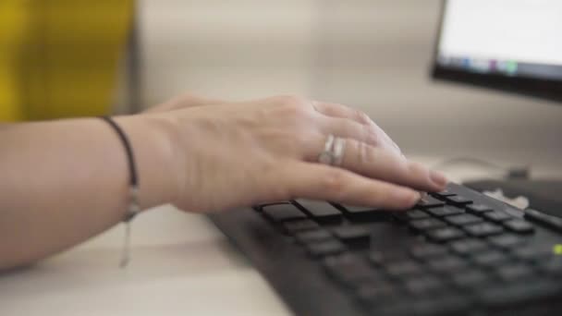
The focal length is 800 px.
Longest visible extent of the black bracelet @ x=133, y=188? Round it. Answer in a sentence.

I make the black bracelet @ x=133, y=188 about 8 cm.

